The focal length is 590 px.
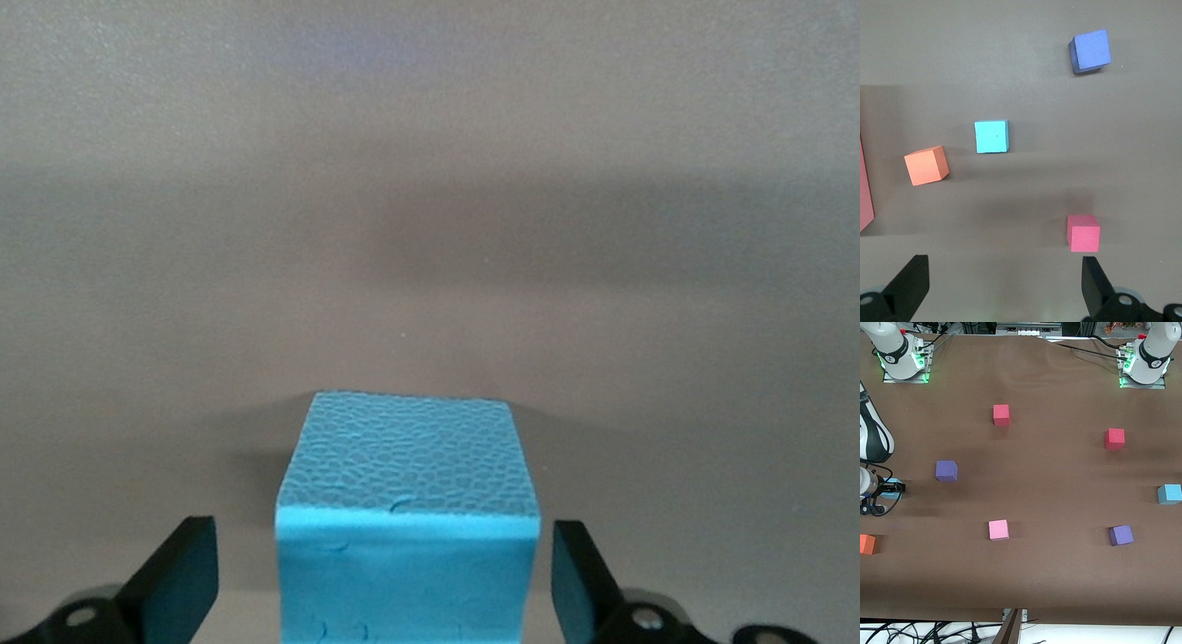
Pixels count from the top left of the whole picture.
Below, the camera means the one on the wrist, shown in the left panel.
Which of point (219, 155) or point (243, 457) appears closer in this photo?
point (219, 155)

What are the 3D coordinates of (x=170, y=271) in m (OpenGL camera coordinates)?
(-0.074, 0.014, -0.167)

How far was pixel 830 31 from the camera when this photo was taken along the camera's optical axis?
0.151 metres

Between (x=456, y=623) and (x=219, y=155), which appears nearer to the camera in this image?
(x=456, y=623)

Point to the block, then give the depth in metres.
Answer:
(403, 549), 0.129 metres

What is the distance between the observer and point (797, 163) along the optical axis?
161 millimetres

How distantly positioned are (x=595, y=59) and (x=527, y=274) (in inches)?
2.34

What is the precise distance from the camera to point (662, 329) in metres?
0.176

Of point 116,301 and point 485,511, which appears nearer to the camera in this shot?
point 485,511

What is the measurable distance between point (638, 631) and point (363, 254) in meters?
0.112

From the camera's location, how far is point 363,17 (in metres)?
0.148

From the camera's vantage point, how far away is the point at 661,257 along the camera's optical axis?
0.553 feet

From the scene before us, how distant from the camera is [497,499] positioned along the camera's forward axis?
13.5 cm

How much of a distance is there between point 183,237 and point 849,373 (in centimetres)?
20.4

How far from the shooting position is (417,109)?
15.5cm

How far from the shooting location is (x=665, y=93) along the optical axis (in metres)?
0.155

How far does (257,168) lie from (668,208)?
11.4cm

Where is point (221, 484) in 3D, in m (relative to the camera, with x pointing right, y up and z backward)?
(-0.067, -0.053, -0.189)
